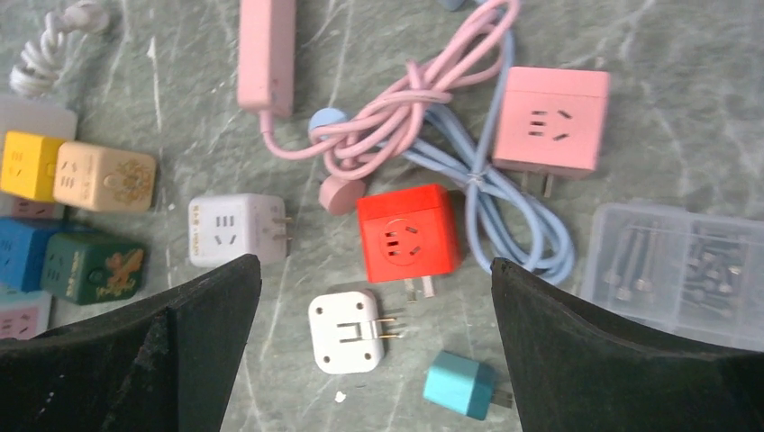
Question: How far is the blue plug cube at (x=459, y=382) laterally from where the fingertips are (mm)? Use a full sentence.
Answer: To line the gripper up with the blue plug cube at (x=459, y=382), it needs to move 54 millimetres to the right.

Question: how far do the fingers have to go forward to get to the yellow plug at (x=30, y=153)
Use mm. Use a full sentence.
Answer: Along the gripper's pointing direction, the yellow plug at (x=30, y=153) lies ahead of the fingertips by 183 millimetres.

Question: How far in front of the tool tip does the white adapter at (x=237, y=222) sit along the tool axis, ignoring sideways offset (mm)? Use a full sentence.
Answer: For the fingertips to be even with the white adapter at (x=237, y=222), the arm must advance 105 millimetres.

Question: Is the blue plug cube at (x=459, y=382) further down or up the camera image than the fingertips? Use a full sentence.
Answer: In the camera image, the blue plug cube at (x=459, y=382) appears further down.

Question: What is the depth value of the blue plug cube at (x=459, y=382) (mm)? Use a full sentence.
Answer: The estimated depth of the blue plug cube at (x=459, y=382) from the camera is 265 millimetres.

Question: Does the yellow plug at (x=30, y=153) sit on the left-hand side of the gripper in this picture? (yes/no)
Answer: yes

